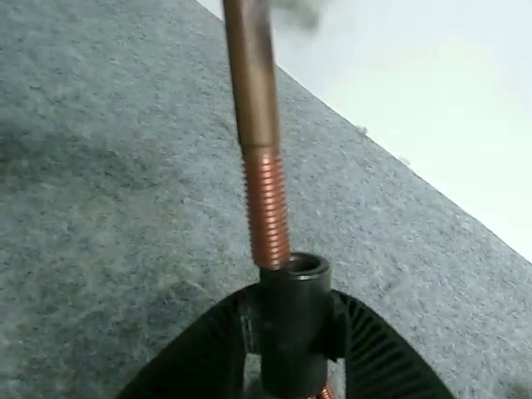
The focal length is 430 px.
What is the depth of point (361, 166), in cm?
43.8
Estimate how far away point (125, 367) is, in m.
0.20
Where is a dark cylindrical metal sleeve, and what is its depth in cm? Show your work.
Pixel: (296, 298)
Opposite edges: (295, 252), (295, 398)
Apparent span = 398 − 252 = 146 px
Physical span ≈ 3.7 cm
Distance = focal length × physical span ÷ apparent span = 430 × 3.7 ÷ 146 = 10.9 cm
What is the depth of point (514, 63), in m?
0.40
